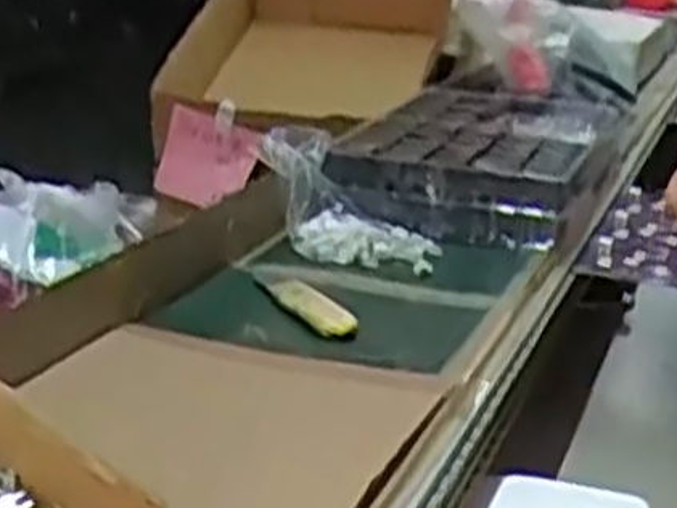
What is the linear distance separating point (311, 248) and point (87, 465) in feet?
1.624

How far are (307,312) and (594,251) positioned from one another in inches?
12.12

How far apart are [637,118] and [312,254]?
855mm

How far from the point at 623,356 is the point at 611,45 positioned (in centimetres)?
92.1

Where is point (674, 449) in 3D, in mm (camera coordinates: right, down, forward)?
(294, 171, 1039)

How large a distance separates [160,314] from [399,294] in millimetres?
154

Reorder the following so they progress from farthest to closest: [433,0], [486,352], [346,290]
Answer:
[433,0] > [346,290] > [486,352]

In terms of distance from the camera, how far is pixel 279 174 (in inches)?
35.64

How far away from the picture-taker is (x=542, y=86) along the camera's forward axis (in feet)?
5.295

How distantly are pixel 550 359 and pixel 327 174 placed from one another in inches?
12.71

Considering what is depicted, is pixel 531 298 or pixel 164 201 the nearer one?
pixel 531 298

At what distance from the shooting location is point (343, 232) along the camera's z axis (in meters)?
0.879

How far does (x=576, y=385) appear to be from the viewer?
3.827ft

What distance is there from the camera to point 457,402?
61.3 cm

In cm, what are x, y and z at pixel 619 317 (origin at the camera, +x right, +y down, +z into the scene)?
(26.4, 5.9, 112.6)

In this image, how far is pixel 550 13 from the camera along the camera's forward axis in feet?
6.045

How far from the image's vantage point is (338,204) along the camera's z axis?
0.903 m

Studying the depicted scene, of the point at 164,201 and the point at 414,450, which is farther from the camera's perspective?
the point at 164,201

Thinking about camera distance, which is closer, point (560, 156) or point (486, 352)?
point (486, 352)

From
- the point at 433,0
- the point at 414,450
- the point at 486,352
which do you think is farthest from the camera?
the point at 433,0

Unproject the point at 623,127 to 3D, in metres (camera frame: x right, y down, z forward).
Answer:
(0.359, -0.160, 1.531)

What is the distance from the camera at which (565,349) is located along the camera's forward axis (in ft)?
3.713

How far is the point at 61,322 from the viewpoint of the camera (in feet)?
2.356
